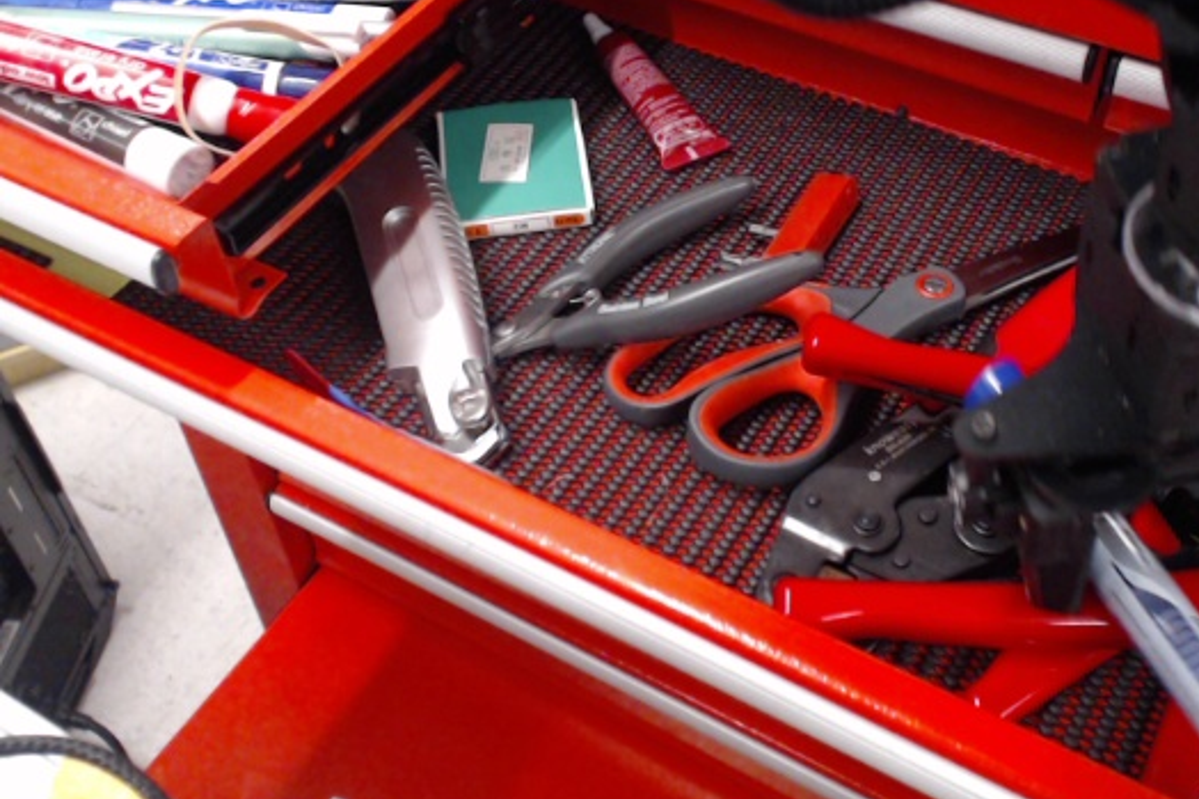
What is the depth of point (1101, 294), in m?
0.290
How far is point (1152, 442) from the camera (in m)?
0.280
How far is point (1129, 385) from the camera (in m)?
0.284
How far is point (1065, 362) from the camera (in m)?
0.294
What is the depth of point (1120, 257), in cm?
27.5
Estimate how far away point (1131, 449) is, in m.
0.280
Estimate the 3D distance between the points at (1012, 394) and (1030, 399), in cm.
0.4
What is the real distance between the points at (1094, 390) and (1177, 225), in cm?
5.1
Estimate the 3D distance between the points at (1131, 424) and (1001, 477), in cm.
3.1
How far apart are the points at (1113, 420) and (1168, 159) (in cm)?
6.4
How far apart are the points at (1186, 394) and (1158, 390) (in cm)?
0.5
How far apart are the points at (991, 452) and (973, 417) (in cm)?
0.9
